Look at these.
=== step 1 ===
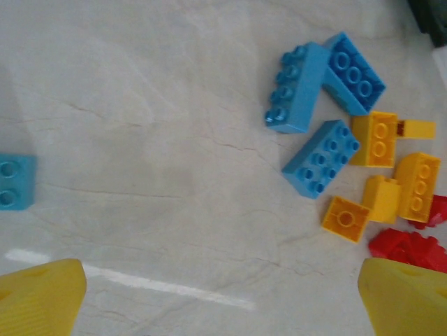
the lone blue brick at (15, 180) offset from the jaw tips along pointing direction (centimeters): 6.8
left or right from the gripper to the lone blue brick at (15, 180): left
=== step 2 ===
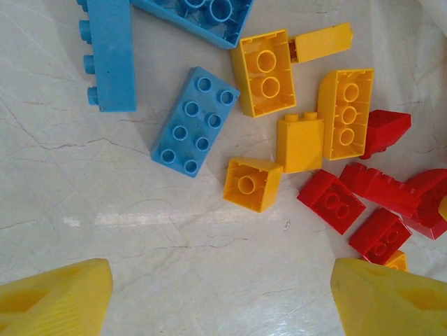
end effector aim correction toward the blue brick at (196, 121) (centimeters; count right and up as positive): (-1.5, 2.4)
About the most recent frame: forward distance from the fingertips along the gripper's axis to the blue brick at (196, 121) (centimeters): 9.7
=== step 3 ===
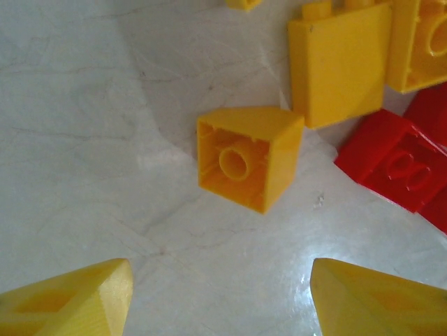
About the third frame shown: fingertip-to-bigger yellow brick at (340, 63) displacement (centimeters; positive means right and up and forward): (4.2, 6.4, 3.4)
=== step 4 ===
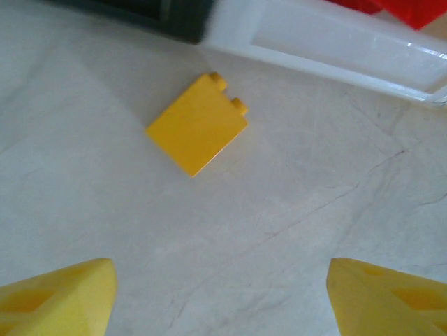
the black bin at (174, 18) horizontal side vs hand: left
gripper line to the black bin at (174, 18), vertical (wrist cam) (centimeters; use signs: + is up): 7.8
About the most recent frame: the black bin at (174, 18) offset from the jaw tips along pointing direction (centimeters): 4.1
